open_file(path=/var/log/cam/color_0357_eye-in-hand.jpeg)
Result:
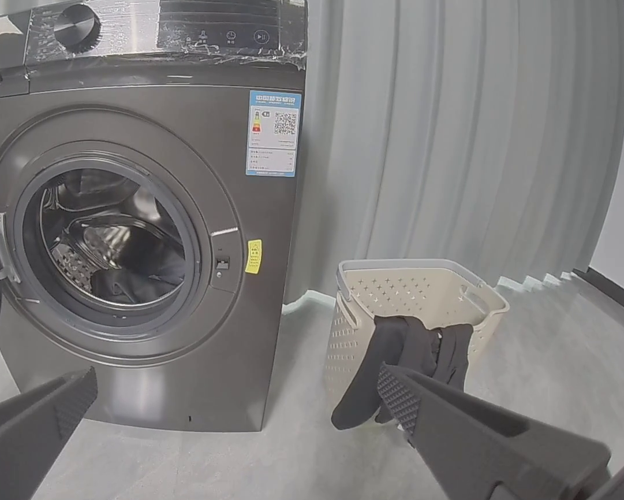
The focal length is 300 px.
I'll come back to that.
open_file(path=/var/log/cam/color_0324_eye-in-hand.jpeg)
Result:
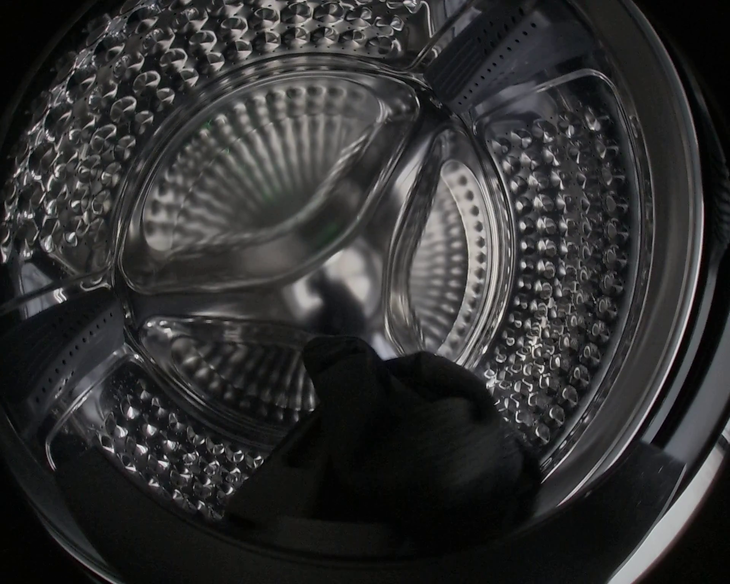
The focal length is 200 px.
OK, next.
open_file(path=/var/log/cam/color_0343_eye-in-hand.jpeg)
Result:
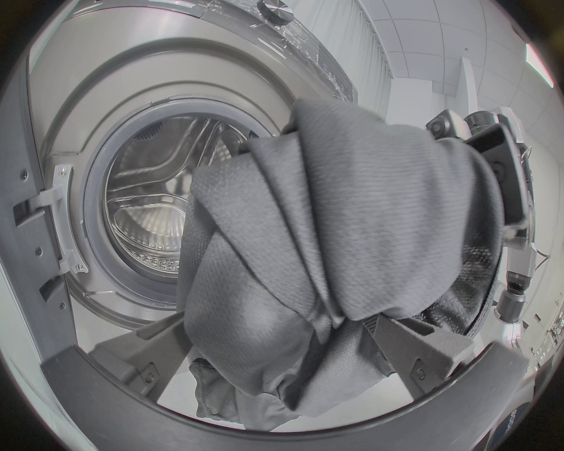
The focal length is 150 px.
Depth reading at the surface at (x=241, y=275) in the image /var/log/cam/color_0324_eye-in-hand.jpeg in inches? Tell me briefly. Around 6.5 inches.
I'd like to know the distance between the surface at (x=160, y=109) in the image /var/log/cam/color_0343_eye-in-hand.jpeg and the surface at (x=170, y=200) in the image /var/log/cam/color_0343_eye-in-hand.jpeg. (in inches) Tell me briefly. Roughly 14.1 inches in a straight line.
